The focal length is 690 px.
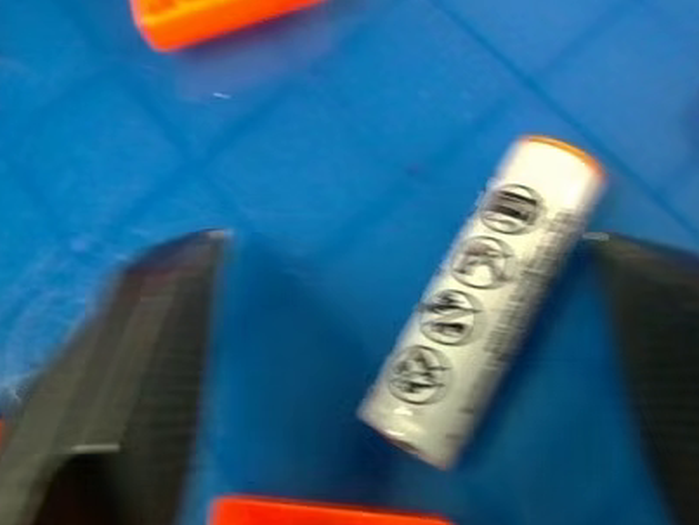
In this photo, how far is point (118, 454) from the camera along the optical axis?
6.2 centimetres

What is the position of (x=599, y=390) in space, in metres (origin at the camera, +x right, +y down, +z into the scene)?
(0.036, 0.019, 0.105)

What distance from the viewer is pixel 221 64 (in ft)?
0.404

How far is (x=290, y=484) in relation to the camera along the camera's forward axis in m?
0.104

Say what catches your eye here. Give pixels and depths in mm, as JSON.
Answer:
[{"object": "single battery", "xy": [484, 304], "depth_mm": 98}]

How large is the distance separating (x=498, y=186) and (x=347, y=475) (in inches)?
1.90

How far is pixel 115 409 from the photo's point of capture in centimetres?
6.4

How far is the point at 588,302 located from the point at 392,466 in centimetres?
3.9

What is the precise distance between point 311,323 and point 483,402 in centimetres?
2.9

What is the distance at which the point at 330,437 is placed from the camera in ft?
0.347

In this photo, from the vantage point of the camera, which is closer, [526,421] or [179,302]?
[179,302]

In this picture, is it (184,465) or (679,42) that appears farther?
(679,42)

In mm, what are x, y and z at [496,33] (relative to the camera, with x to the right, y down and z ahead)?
(26, -41, 122)

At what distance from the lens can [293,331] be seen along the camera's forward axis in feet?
0.361

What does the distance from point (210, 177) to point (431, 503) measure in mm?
63

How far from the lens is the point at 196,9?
0.114 meters

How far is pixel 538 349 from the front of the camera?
107 millimetres
